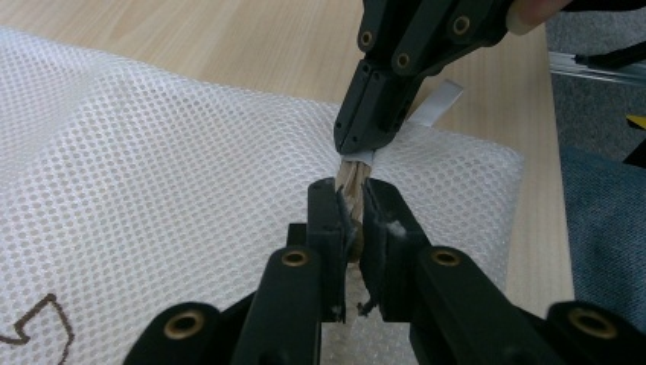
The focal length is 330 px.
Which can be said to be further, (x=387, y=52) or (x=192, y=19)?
(x=192, y=19)

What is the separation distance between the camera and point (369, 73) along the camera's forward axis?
5.00 inches

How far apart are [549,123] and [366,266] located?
14.1 cm

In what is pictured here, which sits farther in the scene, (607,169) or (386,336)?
(607,169)

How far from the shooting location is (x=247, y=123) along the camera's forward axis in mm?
165

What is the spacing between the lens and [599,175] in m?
0.197

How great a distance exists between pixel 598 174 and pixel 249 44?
0.224 meters

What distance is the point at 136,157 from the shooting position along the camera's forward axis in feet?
0.517

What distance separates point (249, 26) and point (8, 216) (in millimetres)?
158

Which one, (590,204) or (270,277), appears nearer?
(270,277)

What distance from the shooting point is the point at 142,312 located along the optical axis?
0.125m

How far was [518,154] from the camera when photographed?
0.138 metres

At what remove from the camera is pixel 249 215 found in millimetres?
143

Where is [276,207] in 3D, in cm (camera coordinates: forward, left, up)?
(14.3, 2.0, -1.1)

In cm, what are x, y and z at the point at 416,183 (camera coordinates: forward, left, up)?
(13.9, -3.9, 0.0)

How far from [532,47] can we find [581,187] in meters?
0.088

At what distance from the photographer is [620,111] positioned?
0.982 m

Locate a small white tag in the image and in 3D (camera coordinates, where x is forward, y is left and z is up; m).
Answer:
(436, 104), at (0.160, -0.055, 0.038)
